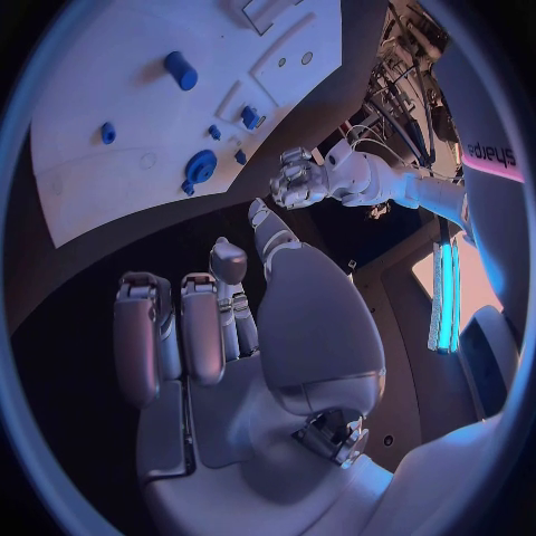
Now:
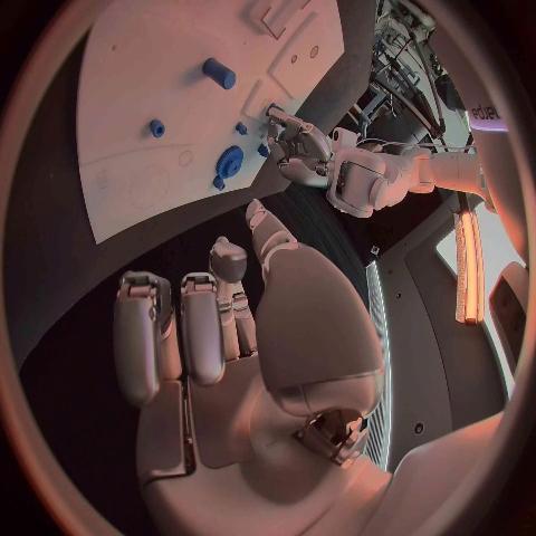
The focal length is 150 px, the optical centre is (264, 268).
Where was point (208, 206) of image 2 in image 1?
[177, 209]
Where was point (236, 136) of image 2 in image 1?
[208, 140]
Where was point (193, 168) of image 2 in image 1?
[158, 171]
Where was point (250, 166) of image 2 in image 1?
[225, 173]
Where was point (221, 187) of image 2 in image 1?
[190, 192]
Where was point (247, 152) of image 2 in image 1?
[221, 158]
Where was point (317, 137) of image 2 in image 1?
moved
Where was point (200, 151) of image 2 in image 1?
[166, 154]
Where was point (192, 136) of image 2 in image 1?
[155, 139]
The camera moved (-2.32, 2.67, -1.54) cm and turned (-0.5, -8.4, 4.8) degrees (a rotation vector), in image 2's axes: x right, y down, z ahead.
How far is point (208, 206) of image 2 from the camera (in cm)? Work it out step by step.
Match in image 1: (177, 209)
Lens distortion: too large to triangulate
Depth ≈ 33.0 cm
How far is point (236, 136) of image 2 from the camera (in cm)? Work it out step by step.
Match in image 1: (208, 140)
Lens distortion: too large to triangulate
Depth ≈ 22.3 cm
